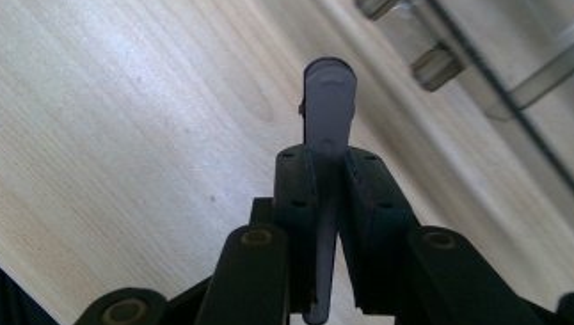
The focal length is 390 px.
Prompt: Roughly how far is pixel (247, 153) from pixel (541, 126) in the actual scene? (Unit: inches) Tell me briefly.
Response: A straight line from pixel (247, 153) to pixel (541, 126) would be 4.6 inches long.

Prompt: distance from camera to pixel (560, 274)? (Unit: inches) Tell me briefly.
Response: The camera sees pixel (560, 274) at a depth of 6.3 inches.

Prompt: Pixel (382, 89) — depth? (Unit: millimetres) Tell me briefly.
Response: The depth of pixel (382, 89) is 150 millimetres.

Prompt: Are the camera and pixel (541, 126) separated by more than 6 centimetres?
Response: yes

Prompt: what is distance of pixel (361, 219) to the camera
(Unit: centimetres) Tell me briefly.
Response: From where the picture was taken, pixel (361, 219) is about 7.9 centimetres away.

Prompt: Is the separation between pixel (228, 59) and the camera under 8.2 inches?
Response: yes

